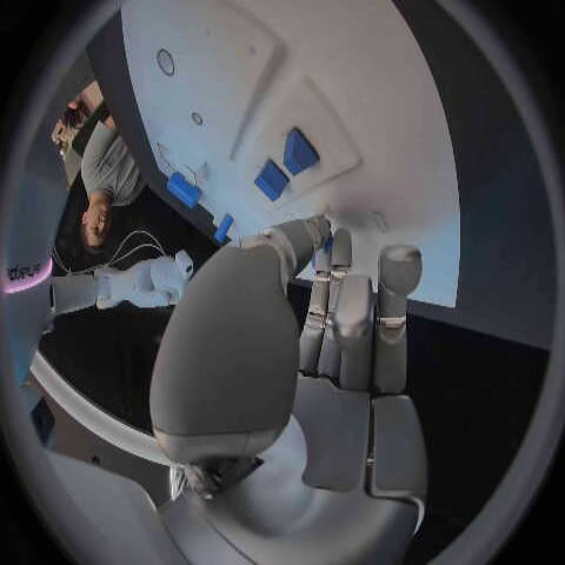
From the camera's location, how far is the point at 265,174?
10.9cm

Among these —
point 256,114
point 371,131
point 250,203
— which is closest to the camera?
point 371,131

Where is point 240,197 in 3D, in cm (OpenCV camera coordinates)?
(-5.8, -9.2, 19.6)

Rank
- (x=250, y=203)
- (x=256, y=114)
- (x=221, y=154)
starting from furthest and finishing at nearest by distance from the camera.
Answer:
(x=250, y=203), (x=221, y=154), (x=256, y=114)

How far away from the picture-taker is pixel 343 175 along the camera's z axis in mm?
98

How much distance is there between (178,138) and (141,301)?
0.410 m

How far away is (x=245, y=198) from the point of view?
193 mm

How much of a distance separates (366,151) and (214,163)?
0.162 metres

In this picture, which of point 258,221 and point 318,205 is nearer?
point 318,205

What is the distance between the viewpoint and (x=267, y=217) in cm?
20.6

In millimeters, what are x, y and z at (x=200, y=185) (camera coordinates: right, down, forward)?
(-141, -131, 227)

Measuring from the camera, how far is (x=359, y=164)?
0.274ft

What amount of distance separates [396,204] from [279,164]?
8.9 cm

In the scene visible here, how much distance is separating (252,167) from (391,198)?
0.119 meters

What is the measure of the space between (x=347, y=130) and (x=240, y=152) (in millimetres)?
99

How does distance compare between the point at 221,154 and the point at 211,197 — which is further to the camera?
the point at 211,197

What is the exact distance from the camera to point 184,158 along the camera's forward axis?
157 mm

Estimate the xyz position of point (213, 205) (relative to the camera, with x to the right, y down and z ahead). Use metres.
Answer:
(-0.134, -0.118, 0.271)

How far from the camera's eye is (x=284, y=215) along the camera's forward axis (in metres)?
0.183

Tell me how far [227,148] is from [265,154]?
42mm

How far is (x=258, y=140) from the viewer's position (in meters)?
0.100

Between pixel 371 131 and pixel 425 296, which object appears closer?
pixel 371 131

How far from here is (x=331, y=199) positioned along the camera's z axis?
123 mm
